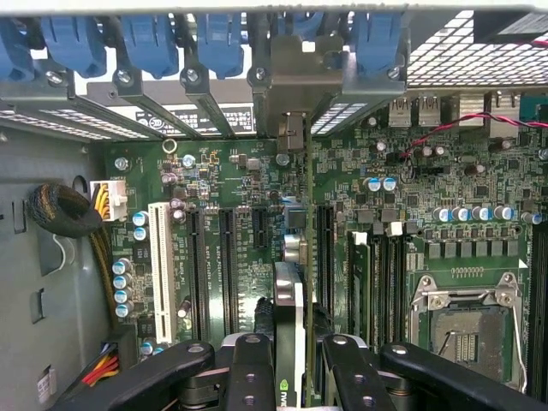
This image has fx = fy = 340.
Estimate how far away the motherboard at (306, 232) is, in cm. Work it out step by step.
True size ~ 26.5 cm
Edge pixels: (128, 212), (530, 259)
Apparent size = sqrt((530 - 128)**2 + (259 - 212)**2) = 405 px
Depth = focal length * true size / apparent size = 340 * 26.5 / 405 = 22.2 cm
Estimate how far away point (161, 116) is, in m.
0.140
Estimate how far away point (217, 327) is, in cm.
21.8
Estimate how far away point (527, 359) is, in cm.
22.8
